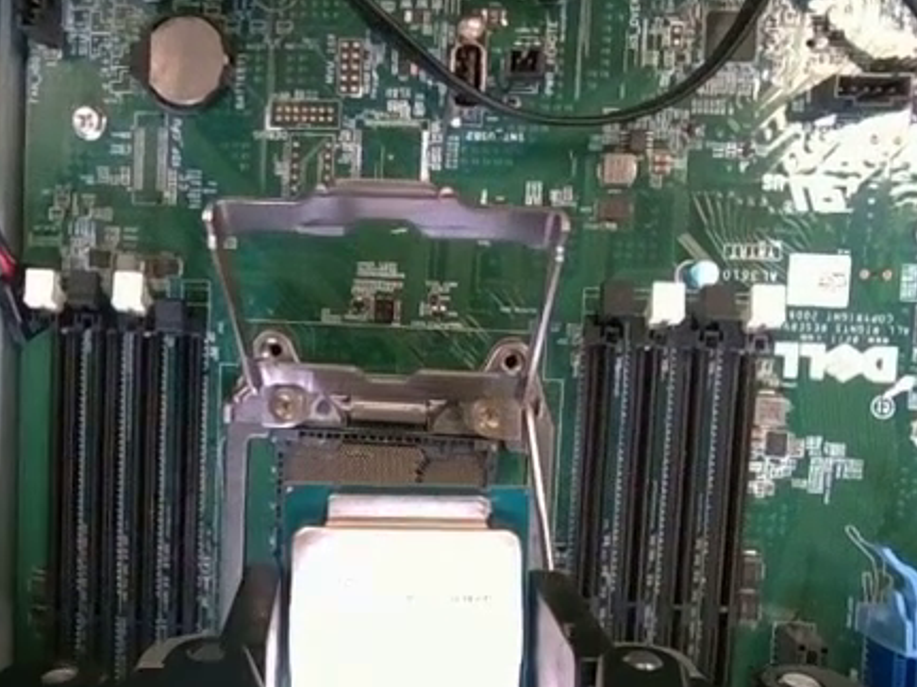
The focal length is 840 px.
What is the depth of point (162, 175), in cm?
20.1
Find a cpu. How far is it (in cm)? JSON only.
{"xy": [407, 645], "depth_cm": 14.1}
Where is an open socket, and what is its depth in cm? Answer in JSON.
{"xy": [381, 464], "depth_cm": 19.3}
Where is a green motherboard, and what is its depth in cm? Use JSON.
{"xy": [298, 84], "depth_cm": 19.7}
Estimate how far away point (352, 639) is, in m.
0.142
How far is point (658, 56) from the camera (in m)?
0.187
